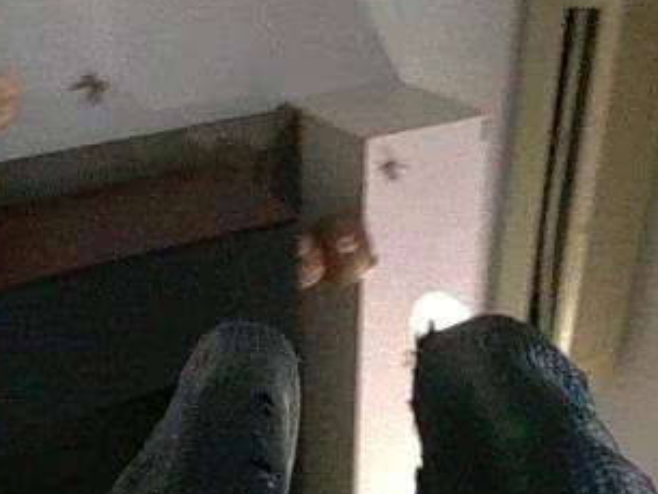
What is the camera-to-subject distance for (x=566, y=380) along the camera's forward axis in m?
0.083

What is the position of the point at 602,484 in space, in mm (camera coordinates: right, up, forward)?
(21, -18, 68)

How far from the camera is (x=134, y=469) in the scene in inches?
3.20

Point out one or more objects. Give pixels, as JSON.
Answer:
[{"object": "wall air conditioner", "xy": [585, 158]}]

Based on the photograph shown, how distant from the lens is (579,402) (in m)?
0.080

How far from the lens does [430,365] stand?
8.7 cm

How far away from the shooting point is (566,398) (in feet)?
0.258

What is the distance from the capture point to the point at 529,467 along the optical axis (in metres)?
0.070

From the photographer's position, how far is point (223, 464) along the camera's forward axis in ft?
0.239

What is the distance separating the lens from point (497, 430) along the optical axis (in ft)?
0.247
